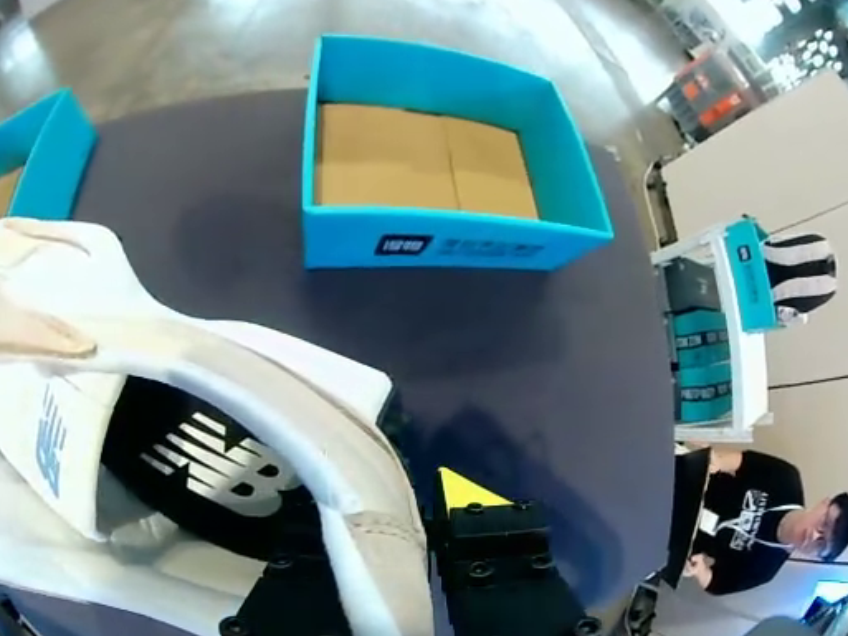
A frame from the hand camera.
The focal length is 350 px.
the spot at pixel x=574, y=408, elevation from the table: 0 millimeters.
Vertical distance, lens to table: 412 millimeters.
